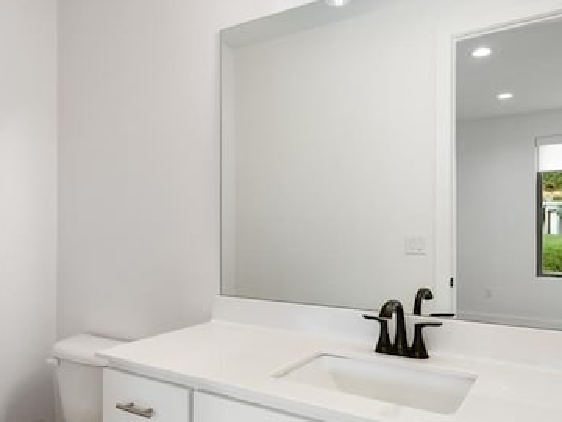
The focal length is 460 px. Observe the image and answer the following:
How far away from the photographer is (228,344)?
1.40 meters

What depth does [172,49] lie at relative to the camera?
194 centimetres

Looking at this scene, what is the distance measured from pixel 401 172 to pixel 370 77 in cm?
33

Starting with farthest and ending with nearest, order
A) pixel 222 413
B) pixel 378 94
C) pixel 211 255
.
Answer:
1. pixel 211 255
2. pixel 378 94
3. pixel 222 413

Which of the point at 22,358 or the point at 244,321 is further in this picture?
the point at 22,358

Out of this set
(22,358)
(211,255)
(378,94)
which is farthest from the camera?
(22,358)

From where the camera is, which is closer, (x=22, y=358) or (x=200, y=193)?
(x=200, y=193)

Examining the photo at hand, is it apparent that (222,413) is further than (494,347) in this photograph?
No

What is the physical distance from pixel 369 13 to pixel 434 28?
23 cm

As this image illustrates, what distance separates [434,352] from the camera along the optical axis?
1.30 metres

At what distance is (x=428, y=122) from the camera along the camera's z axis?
1404 millimetres

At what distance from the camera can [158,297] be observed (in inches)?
76.1

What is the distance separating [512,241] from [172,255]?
4.14 ft

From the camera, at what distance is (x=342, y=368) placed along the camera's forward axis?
1.31 meters

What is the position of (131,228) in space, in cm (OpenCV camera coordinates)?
(-67, 8, 202)

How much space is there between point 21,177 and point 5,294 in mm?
568

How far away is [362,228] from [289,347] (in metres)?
0.45

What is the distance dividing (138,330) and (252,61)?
123 centimetres

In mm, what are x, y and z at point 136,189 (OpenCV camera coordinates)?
(-643, -90, 2019)

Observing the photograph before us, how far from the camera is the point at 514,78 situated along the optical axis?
1295 mm

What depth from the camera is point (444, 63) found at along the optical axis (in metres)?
1.39

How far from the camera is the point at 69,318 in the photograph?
226 cm

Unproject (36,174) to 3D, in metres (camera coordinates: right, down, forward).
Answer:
(-1.23, -0.18, 2.27)
